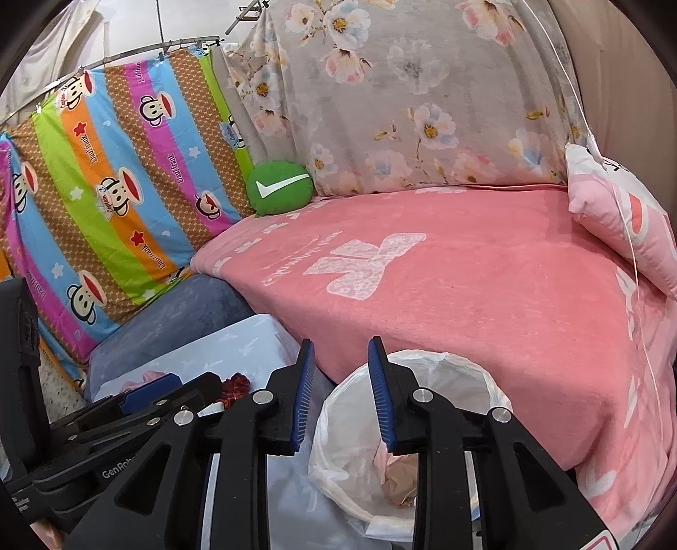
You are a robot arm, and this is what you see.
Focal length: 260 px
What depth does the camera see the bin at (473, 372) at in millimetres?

304

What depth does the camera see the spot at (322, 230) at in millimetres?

864

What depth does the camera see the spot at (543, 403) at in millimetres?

240

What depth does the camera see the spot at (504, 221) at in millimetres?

543

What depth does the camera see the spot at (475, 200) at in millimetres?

694

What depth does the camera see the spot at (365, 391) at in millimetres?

375

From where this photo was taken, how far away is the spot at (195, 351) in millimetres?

555

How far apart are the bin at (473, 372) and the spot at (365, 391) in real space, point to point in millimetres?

163

